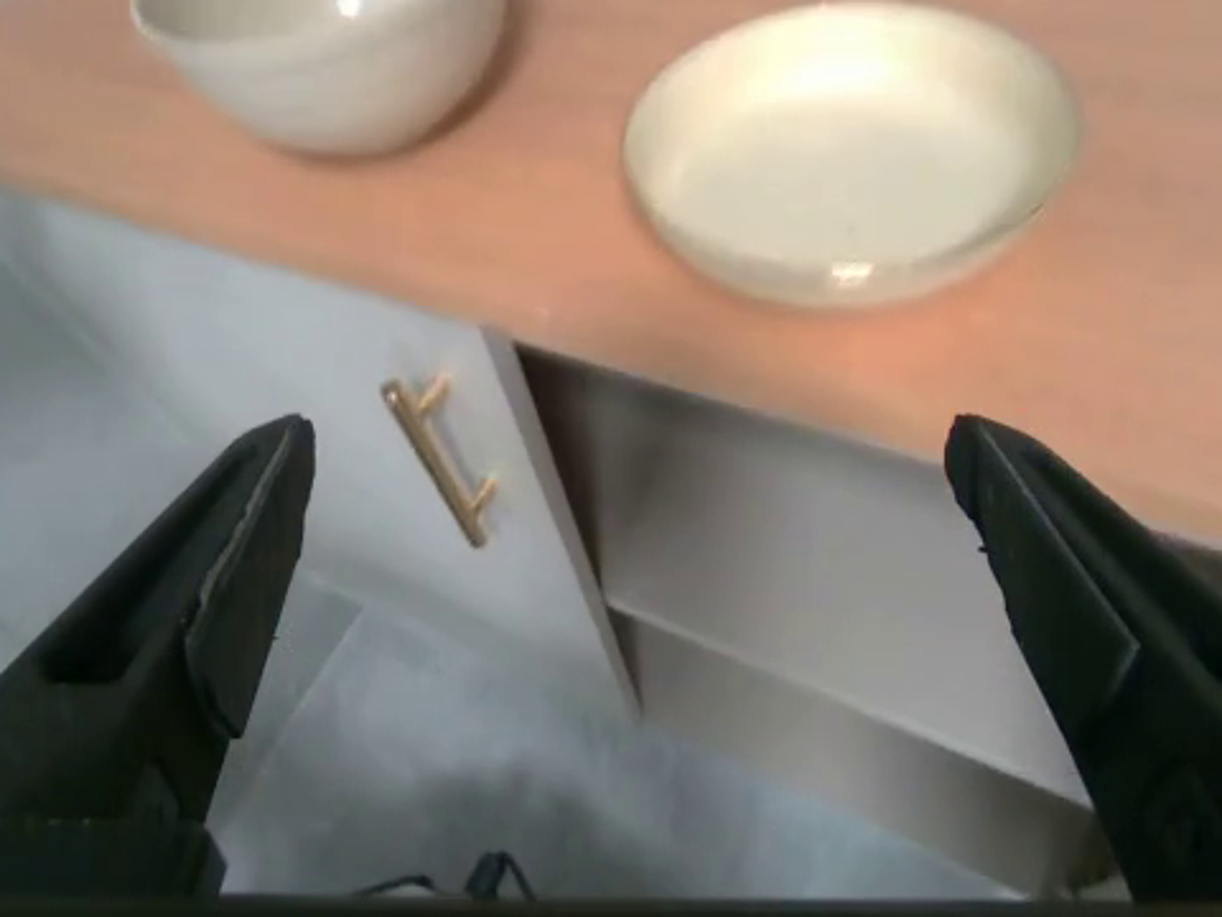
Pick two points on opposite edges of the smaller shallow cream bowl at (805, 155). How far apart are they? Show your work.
Physical span ≈ 14.3 cm
Endpoints: (625, 155), (1075, 155)
Apparent span = 1075 − 625 = 450 px
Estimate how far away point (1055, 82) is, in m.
0.264
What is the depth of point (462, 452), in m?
0.465
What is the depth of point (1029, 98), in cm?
27.2
